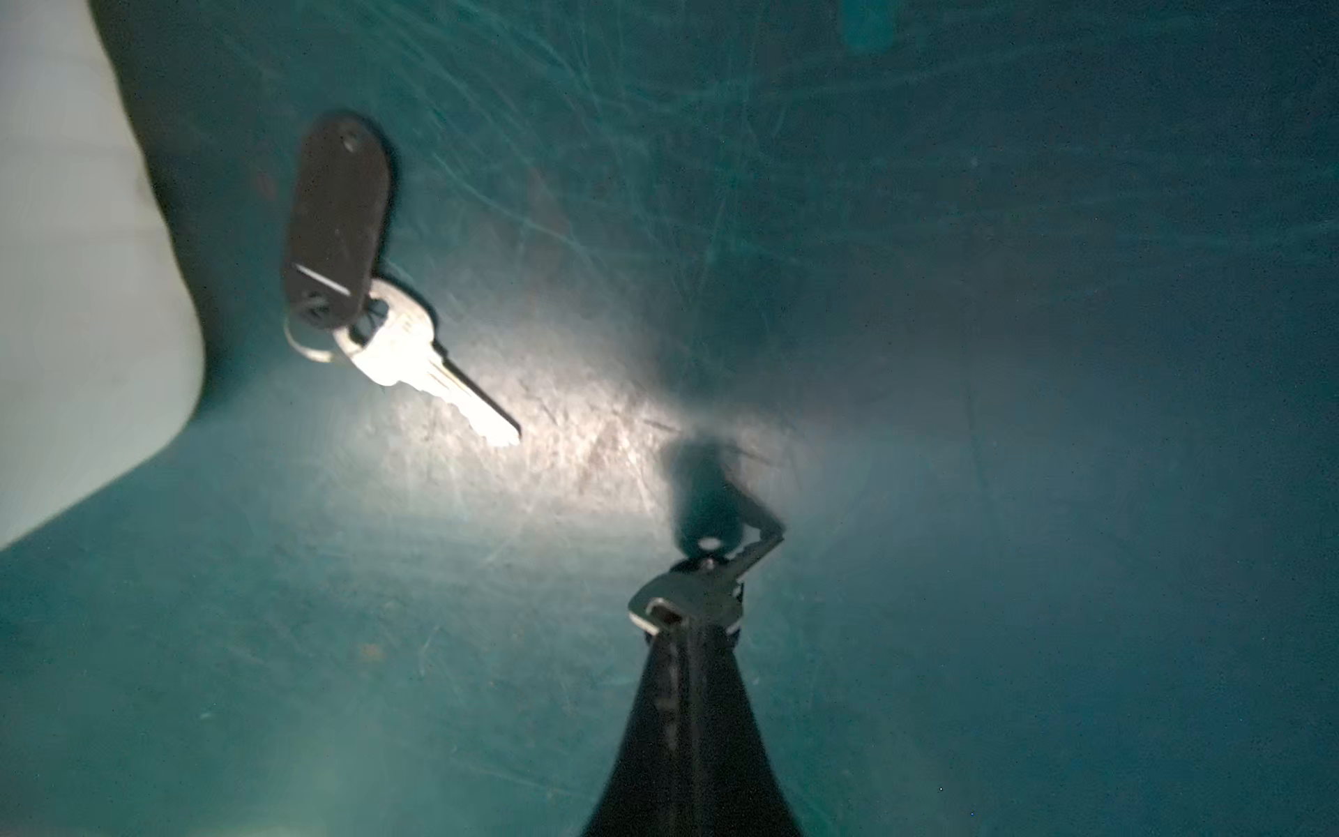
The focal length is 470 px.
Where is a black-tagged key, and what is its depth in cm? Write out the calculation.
Location: (341, 193)
Edges: (318, 327), (355, 115)
Span in pixels = sqrt((355 - 318)**2 + (327 - 115)**2) = 215 px
Actual span ~ 4.9 cm
Distance = focal length * actual span / span in pixels = 470 * 4.9 / 215 = 10.7 cm
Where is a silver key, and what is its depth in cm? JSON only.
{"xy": [397, 358], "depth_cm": 12.6}
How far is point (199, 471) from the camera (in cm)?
14.3
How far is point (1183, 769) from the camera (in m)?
0.167
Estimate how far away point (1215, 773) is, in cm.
16.6
